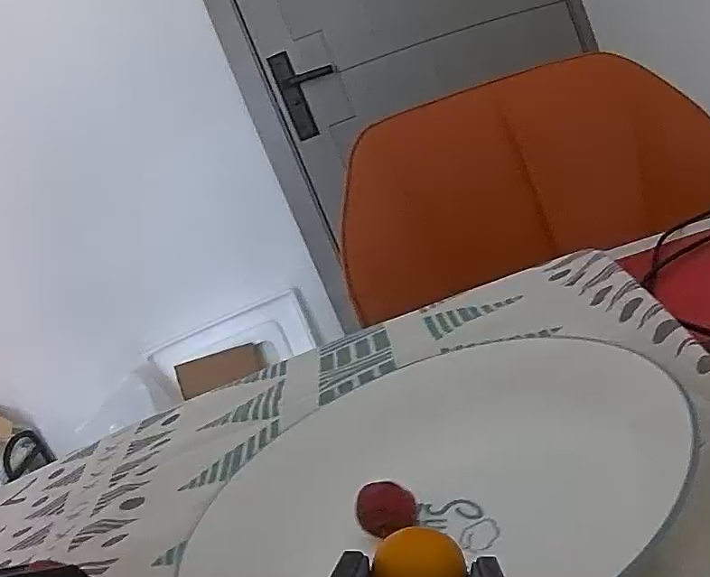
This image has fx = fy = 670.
- checking depth order, pixel [581, 533] or pixel [256, 289] nearer the camera? Use a full sentence.
- Between pixel [581, 533] and pixel [256, 289], the one closer to the camera is pixel [581, 533].
- Estimate depth: pixel [71, 441]. In feet, please. Use a full sentence.
- The distance from the camera to pixel [71, 441] is 6.2 feet.
- How much distance separates the camera from pixel [185, 201] in feet? Use a full sentence.
- Pixel [185, 201] is at a depth of 5.7 feet.
- Pixel [581, 533] from pixel [131, 450], distance in feet? Use a full sentence.
- The straight-line distance between pixel [581, 533] and pixel [131, 450] is 1.3 feet.
